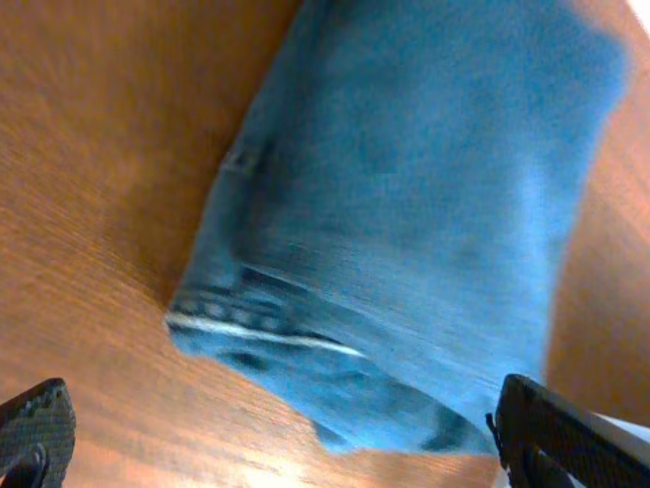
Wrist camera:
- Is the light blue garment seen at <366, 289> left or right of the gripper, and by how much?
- Right by 2.6 cm
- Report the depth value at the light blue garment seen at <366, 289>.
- Approximately 14.4 cm
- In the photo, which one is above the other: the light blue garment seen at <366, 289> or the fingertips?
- The light blue garment seen at <366, 289>
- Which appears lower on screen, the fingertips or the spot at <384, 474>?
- The spot at <384, 474>
